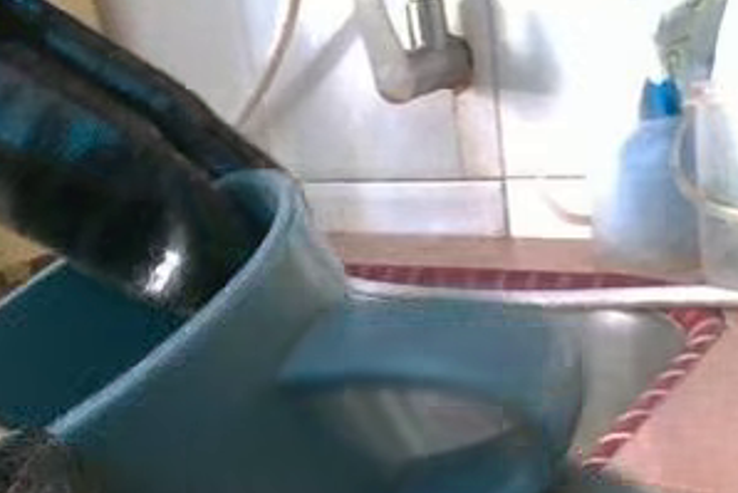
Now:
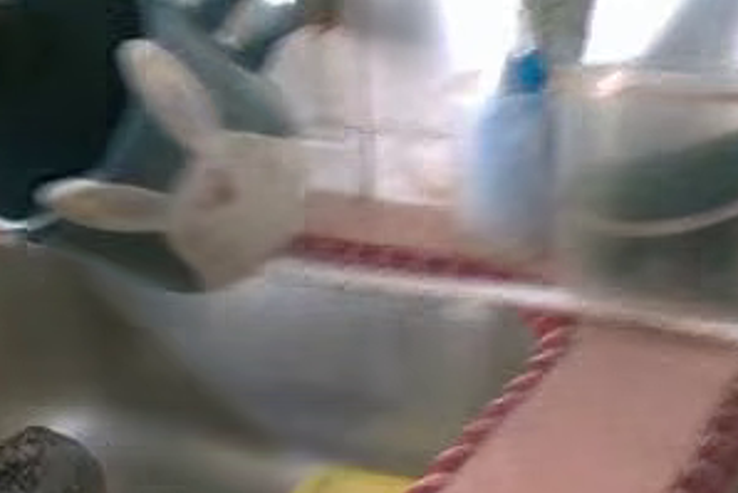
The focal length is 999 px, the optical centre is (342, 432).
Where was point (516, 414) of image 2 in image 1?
[681, 388]
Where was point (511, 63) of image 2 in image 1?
[647, 91]
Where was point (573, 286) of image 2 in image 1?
[718, 281]
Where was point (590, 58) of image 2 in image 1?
[712, 87]
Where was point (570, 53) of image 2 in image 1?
[698, 79]
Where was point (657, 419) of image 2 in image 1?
out of view
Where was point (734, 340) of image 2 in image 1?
out of view
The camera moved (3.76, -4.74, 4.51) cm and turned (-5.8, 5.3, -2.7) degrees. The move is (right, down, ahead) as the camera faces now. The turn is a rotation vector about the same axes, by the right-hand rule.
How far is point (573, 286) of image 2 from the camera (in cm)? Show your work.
In image 1: (718, 281)
Lens distortion: small
With the camera's turn undone = (718, 281) rotated by (5.8, -5.3, 2.7) degrees = (631, 198)
Shift in y = 198 - 286 = -88 px
Pixels from centre = 198 - 432 = -234 px
Depth = (focal length * move down - pixels from centre * move ahead) / shift = (999 * (-4.74) - (-234) * 4.51) / (-88) = (-4735.26 - (-1055.34)) / (-88) = -3679.92 / (-88) = 41.8 cm
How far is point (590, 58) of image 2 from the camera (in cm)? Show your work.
In image 1: (712, 87)
Lens distortion: small
With the camera's turn undone = (712, 87) rotated by (5.8, -5.3, 2.7) degrees = (641, -2)
Shift in y = -2 - 58 = -60 px
Pixels from centre = -2 - 432 = -434 px
Depth = (focal length * move down - pixels from centre * move ahead) / shift = (999 * (-4.74) - (-434) * 4.51) / (-60) = (-4735.26 - (-1957.34)) / (-60) = -2777.92 / (-60) = 46.3 cm
